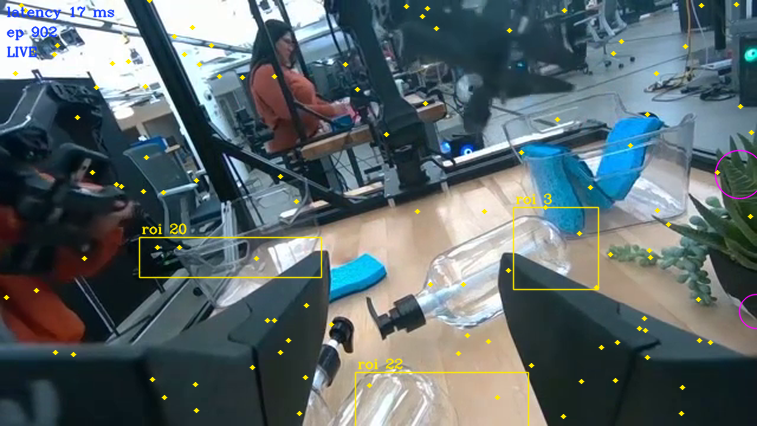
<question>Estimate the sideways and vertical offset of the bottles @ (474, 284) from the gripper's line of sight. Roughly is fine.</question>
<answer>8cm to the right, 13cm down</answer>
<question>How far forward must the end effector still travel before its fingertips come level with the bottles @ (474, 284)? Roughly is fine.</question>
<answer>21cm</answer>
